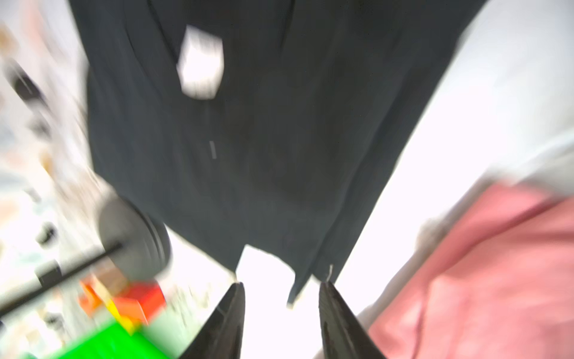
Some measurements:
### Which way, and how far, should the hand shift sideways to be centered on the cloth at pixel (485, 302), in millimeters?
right 112mm

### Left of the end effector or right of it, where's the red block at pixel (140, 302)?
left

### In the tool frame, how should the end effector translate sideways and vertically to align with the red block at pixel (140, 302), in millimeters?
left 176mm, then down 149mm

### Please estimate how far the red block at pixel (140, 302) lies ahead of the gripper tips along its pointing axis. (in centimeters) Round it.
approximately 9cm

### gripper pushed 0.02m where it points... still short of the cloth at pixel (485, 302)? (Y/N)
N

